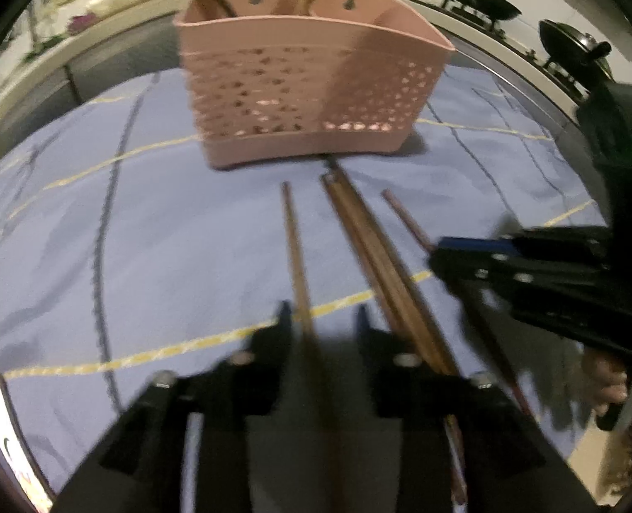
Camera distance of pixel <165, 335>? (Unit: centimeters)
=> In this image, the depth of pixel <165, 335> is roughly 11.0 cm.
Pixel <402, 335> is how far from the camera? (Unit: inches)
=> Relative to the camera, pixel <402, 335> sits at a depth of 5.1 in.
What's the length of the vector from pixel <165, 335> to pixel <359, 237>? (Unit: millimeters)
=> The distance separating pixel <165, 335> and pixel <359, 237> is roughly 122 mm.
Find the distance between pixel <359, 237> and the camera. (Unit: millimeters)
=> The distance between the lens and pixel <359, 237> is 150 mm.
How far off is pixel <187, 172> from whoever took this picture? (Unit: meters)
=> Pixel <187, 172> is at a depth of 0.154 m.
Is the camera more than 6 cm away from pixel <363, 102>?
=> Yep
